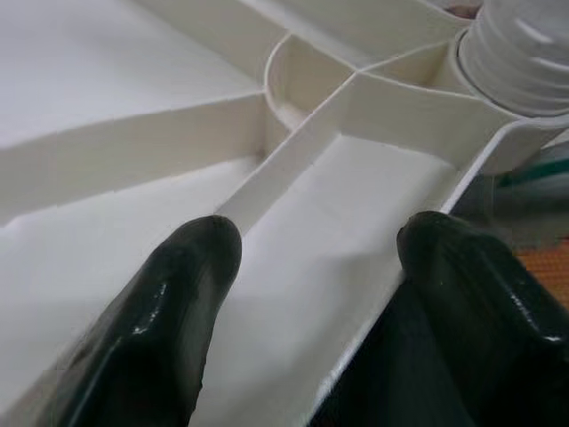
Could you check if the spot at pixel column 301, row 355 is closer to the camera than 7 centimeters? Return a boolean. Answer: False
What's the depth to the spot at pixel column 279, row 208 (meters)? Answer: Roughly 0.132 meters.
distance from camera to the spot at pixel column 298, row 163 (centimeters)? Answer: Roughly 14.2 centimeters.
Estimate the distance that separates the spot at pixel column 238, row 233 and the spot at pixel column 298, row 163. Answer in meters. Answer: Roughly 0.054 meters.
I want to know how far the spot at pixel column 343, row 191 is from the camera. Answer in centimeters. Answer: Roughly 14.2 centimeters.
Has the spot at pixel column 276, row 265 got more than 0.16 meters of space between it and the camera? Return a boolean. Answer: False
